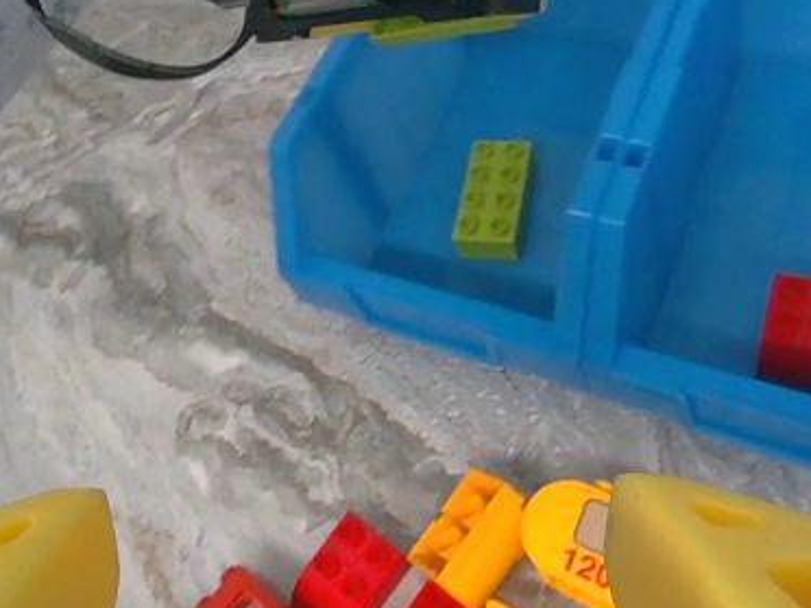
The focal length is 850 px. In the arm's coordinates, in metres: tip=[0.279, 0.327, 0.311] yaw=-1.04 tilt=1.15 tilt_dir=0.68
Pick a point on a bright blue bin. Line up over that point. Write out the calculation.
Bright blue bin: at (779, 73)
Spot straight below the gripper: below the picture
Error right in the picture ≈ 0.149 m
Error up in the picture ≈ 0.303 m
Picture right, in the arm's axes = (cos(yaw), sin(yaw)) = (cos(-1.04), sin(-1.04)) = (0.506, -0.862)
Picture up, in the arm's axes = (-sin(yaw), cos(yaw)) = (0.862, 0.506)
Move = error right × picture right + error up × picture up = 0.149 × (0.506, -0.862) + 0.303 × (0.862, 0.506) = (0.337, 0.025) m
Goal = tip + move = (0.279, 0.327) + (0.337, 0.025) = (0.616, 0.352) m
Length of the move = √(0.337² + 0.025²) = 0.338 m
Lined up to begin with (within 0.02 m)? 0.338 ≥ 0.02, so no
